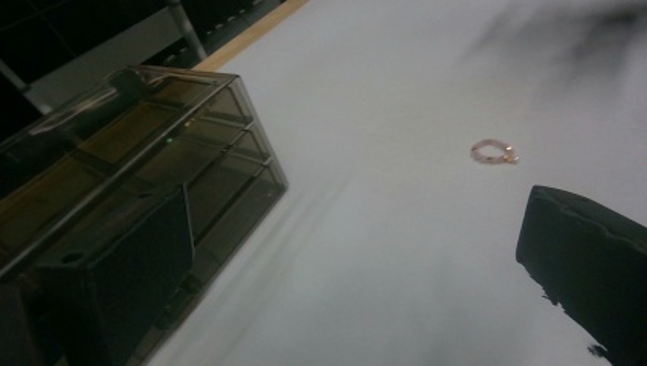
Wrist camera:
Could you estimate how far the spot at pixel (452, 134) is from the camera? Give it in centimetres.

27.4cm

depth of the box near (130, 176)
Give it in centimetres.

16.7cm

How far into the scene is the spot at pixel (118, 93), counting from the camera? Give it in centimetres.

26.3cm

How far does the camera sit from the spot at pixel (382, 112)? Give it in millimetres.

315mm

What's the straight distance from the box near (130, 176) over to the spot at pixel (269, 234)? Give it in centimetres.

10.8cm

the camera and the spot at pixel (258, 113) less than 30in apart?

yes

